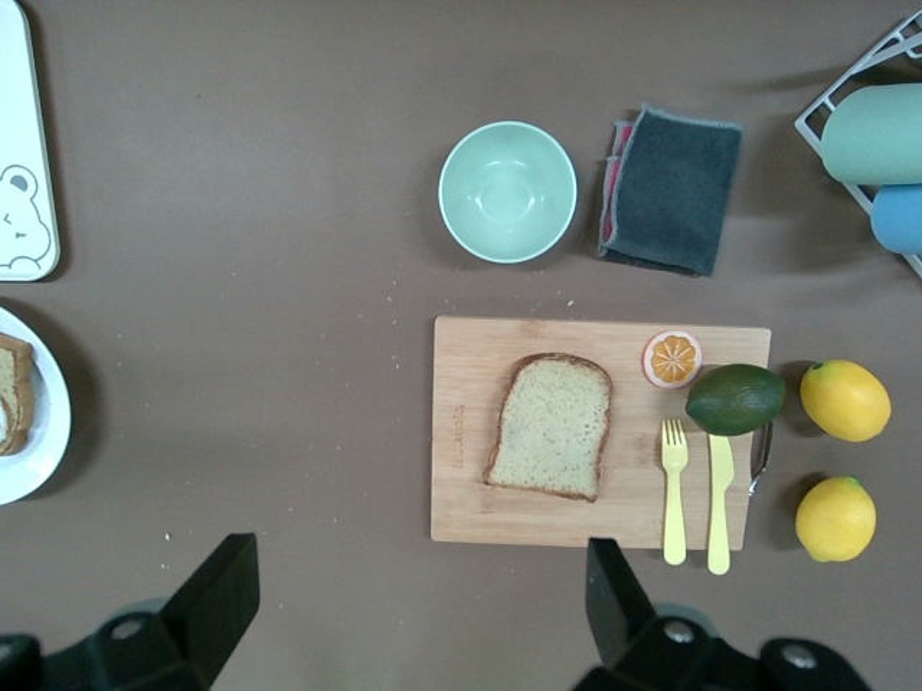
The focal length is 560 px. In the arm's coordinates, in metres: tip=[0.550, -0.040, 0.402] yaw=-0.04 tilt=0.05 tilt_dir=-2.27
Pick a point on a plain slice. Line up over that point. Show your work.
Plain slice: at (555, 416)
Going straight down, the gripper lands at: (462, 346)
Error right in the image ≈ 0.090 m
Error up in the image ≈ -0.068 m
Image right, in the arm's axes = (cos(yaw), sin(yaw)) = (cos(-0.04), sin(-0.04)) = (0.999, -0.040)
Image up, in the arm's axes = (-sin(yaw), cos(yaw)) = (0.040, 0.999)
Move = error right * image right + error up * image up = 0.090 * (0.999, -0.040) + (-0.068) * (0.040, 0.999) = (0.087, -0.072) m
Target = tip + move = (0.550, -0.040) + (0.087, -0.072) = (0.637, -0.112) m
Distance to move = sqrt(0.087^2 + (-0.072)^2) = 0.113 m
Lined up before the move (within 0.02 m)? 0.113 >= 0.02, so no
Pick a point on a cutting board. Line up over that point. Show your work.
Cutting board: at (479, 351)
Going straight down, the gripper lands at: (462, 346)
Error right in the image ≈ 0.016 m
Error up in the image ≈ -0.006 m
Image right, in the arm's axes = (cos(yaw), sin(yaw)) = (cos(-0.04), sin(-0.04)) = (0.999, -0.040)
Image up, in the arm's axes = (-sin(yaw), cos(yaw)) = (0.040, 0.999)
Move = error right * image right + error up * image up = 0.016 * (0.999, -0.040) + (-0.006) * (0.040, 0.999) = (0.016, -0.007) m
Target = tip + move = (0.550, -0.040) + (0.016, -0.007) = (0.566, -0.047) m
Distance to move = sqrt(0.016^2 + (-0.007)^2) = 0.017 m
Lined up before the move (within 0.02 m)? 0.017 < 0.02, so yes
